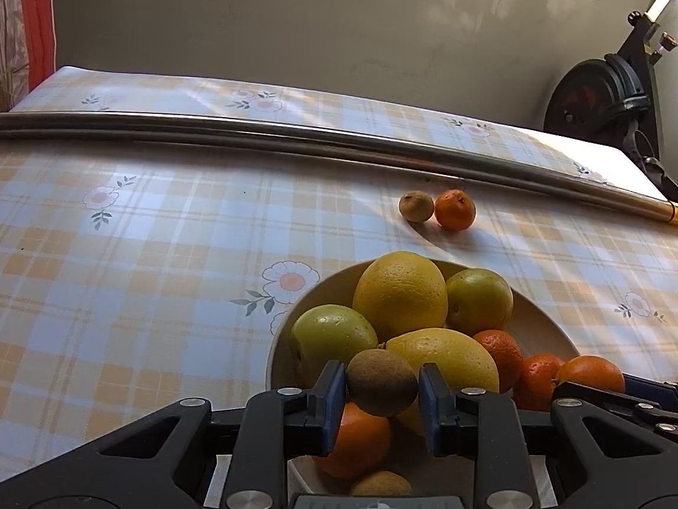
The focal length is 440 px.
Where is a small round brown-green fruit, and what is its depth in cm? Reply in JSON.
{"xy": [382, 381], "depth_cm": 12.9}
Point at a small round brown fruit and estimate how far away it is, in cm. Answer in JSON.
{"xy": [415, 205], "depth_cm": 35.5}
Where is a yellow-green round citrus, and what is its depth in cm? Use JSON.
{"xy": [402, 290], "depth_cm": 23.1}
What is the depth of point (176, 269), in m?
0.270
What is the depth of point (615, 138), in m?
1.111
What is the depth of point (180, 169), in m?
0.345
